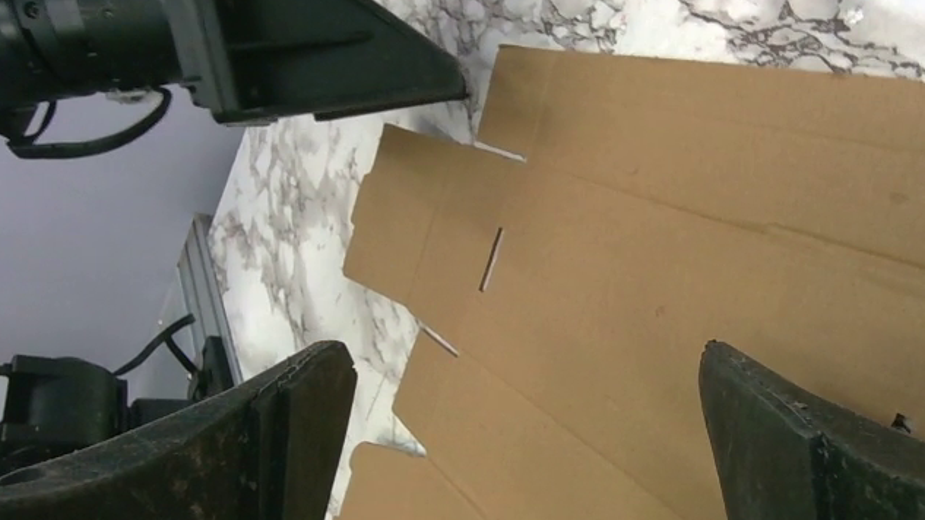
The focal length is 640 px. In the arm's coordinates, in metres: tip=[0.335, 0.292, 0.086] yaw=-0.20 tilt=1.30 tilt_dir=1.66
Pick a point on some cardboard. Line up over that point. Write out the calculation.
Cardboard: pixel (754, 208)
Where the gripper would land: (698, 381)
Error right in the image ≈ 0.027 m
Error up in the image ≈ 0.050 m
Image right, in the arm's axes = (cos(yaw), sin(yaw)) = (cos(-0.20), sin(-0.20)) = (0.980, -0.199)
Image up, in the arm's axes = (-sin(yaw), cos(yaw)) = (0.199, 0.980)
Move = error right × image right + error up × image up = 0.027 × (0.980, -0.199) + 0.050 × (0.199, 0.980) = (0.036, 0.044) m
Goal = tip + move = (0.335, 0.292) + (0.036, 0.044) = (0.371, 0.336) m
Length of the move = √(0.036² + 0.044²) = 0.057 m
Lined up to begin with (within 0.02 m)? 0.057 ≥ 0.02, so no
